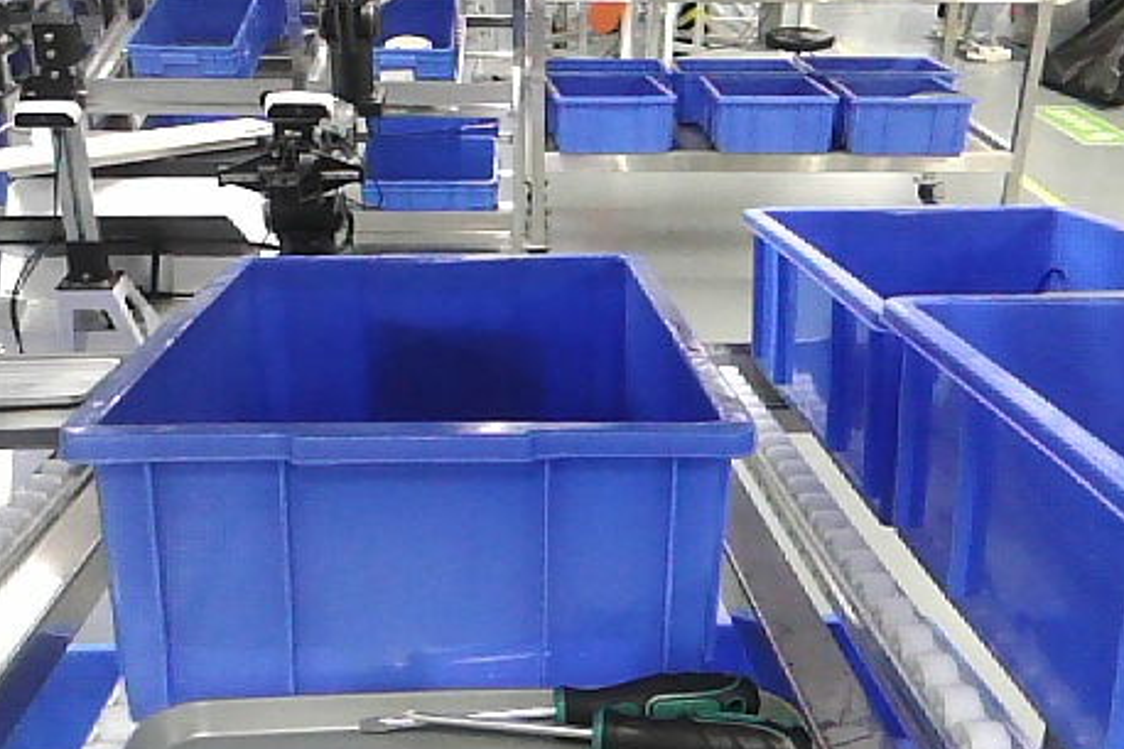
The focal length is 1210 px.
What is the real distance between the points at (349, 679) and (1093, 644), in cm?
38.4
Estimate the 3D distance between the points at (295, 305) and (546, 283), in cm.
21.9
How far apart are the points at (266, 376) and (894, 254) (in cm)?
67.7
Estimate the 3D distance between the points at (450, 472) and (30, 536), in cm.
48.3
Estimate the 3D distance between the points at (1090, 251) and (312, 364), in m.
0.783
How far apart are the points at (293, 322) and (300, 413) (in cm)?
8.3
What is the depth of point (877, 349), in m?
0.891
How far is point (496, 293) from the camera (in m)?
1.059
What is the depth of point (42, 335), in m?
1.719
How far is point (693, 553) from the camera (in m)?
0.645
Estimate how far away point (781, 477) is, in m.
1.042
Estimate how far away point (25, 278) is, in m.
1.807
